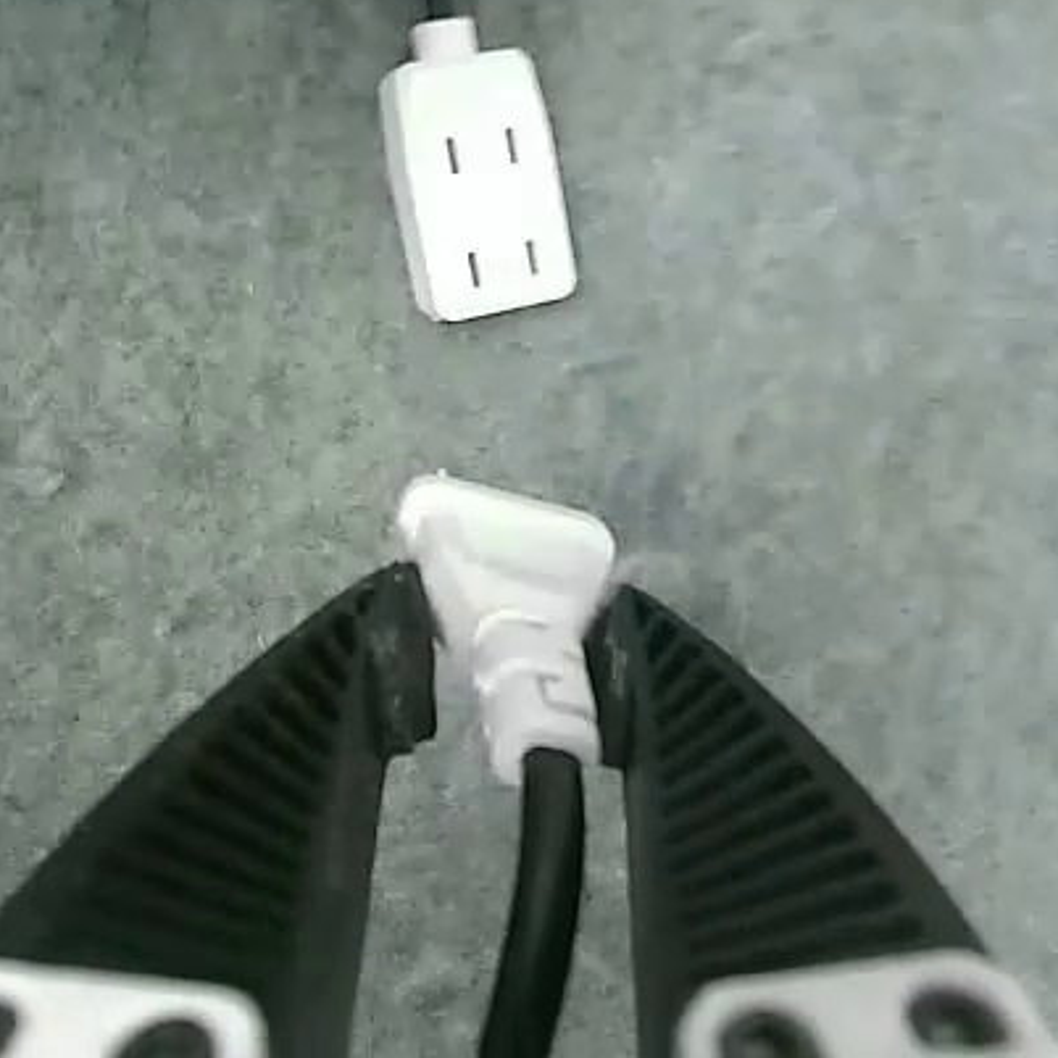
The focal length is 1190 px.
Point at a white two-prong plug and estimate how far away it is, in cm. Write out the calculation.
Location: (509, 564)
Opposite edges: (445, 642), (612, 578)
Apparent size = √((612 − 445)² + (642 − 578)²) = 179 px
Physical size ≈ 2.0 cm
Distance = focal length × physical size / apparent size = 1190 × 2.0 / 179 = 13.3 cm
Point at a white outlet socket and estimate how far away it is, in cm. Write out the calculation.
Location: (480, 188)
Opposite edges: (443, 18), (501, 312)
Apparent size = √((501 − 443)² + (312 − 18)²) = 300 px
Physical size ≈ 6.2 cm
Distance = focal length × physical size / apparent size = 1190 × 6.2 / 300 = 24.6 cm
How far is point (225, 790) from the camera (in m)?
0.096
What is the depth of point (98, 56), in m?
0.225
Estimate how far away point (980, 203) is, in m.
0.301
